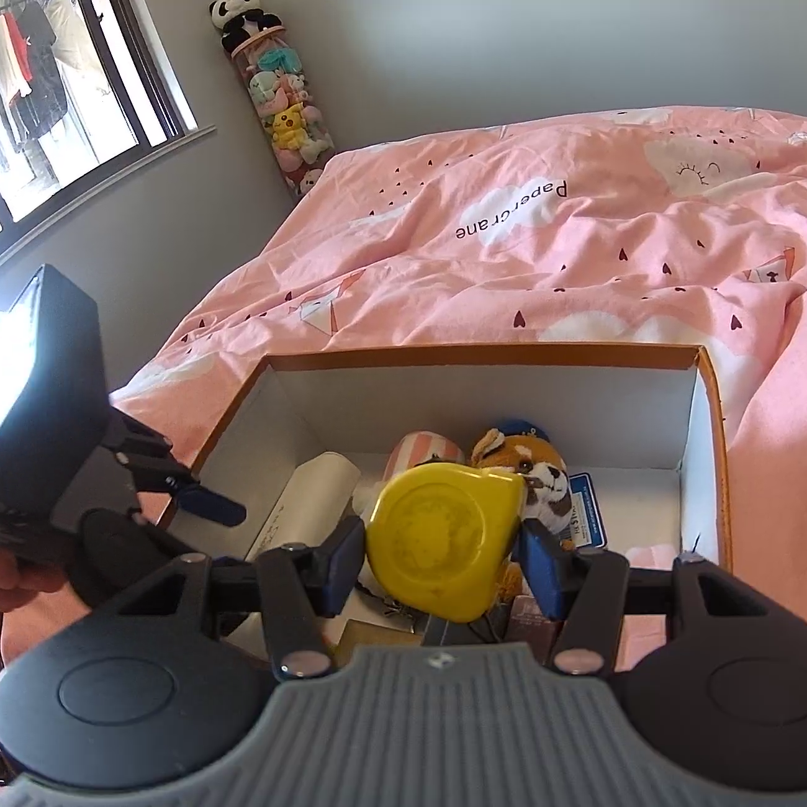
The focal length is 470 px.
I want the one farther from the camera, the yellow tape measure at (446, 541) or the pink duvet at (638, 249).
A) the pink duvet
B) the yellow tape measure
A
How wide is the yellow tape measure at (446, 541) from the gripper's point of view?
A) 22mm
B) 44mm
B
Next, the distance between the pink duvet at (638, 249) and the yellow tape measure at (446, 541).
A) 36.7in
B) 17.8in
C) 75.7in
B
